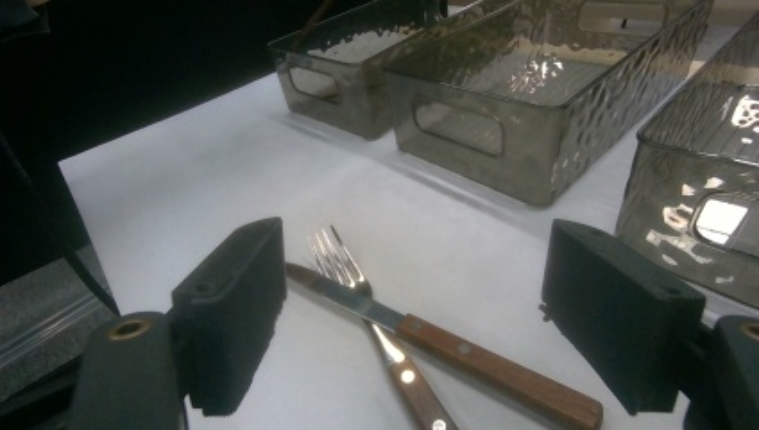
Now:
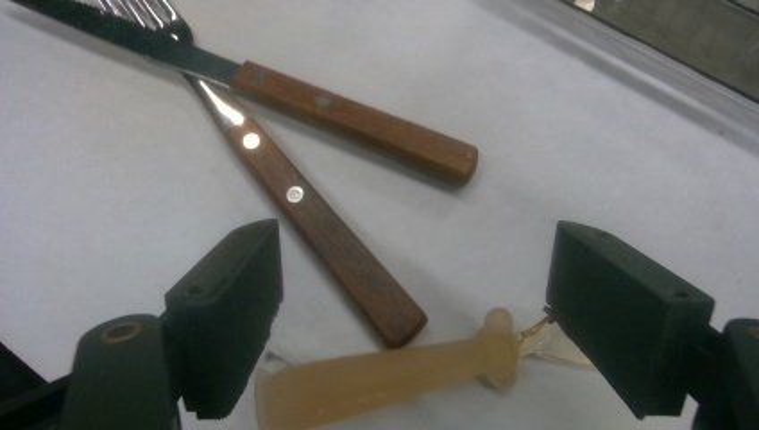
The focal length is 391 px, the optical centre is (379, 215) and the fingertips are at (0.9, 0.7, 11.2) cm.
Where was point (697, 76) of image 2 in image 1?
out of view
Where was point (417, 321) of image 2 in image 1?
out of view
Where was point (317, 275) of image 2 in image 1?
out of view
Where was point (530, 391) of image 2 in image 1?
out of view
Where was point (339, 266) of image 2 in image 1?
out of view
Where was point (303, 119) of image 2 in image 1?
[447, 361]
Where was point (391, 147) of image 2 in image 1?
[520, 394]
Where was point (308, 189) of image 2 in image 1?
[450, 423]
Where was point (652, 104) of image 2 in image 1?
out of view
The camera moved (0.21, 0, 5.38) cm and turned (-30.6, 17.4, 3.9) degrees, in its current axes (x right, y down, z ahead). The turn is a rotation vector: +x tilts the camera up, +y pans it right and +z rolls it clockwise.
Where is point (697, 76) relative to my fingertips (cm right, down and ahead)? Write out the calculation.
Match in image 1: out of view, so can't triangulate
Depth by eye ≈ 17.1 cm
Right of the camera ≈ 14.1 cm
Down from the camera ≈ -6.1 cm
Offset = (right, down, depth) − fingertips = (14.1, -6.1, 17.1) − (0.9, 0.7, 11.2) = (13.2, -6.8, 5.9) cm
Would the fingertips close on that exact spot? no
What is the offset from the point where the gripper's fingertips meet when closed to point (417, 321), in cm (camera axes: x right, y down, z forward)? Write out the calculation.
Match in image 1: out of view, so can't triangulate
Depth by eye ≈ 12.4 cm
Right of the camera = (x − centre x) × depth / focal length = (417 − 379) × 12.4 / 391 = 1.2 cm
Down from the camera = (y − centre y) × depth / focal length = (321 − 215) × 12.4 / 391 = 3.4 cm
Offset = (right, down, depth) − fingertips = (1.2, 3.4, 12.4) − (0.9, 0.7, 11.2) = (0.3, 2.7, 1.2) cm
Would the fingertips close on that exact spot? no
